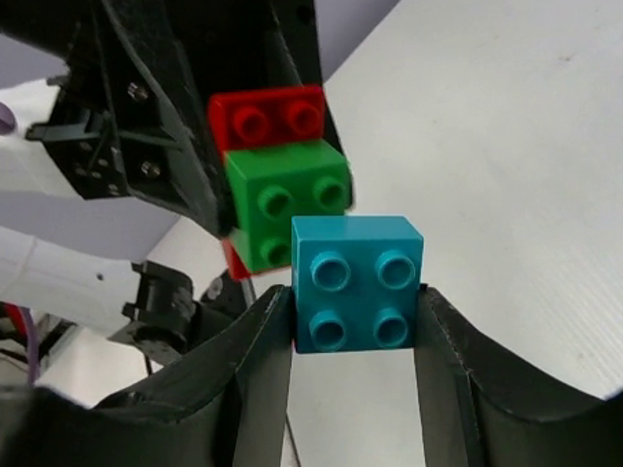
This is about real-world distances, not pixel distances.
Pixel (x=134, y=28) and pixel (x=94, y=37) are 10 cm apart.
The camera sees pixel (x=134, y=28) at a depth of 18 cm.
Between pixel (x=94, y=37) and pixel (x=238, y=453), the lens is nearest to pixel (x=238, y=453).
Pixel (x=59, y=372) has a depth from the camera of 96 cm.
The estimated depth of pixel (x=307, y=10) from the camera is 20 cm.
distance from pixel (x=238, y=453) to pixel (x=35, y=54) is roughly 71 cm
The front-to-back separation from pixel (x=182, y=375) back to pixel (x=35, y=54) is 58 cm.
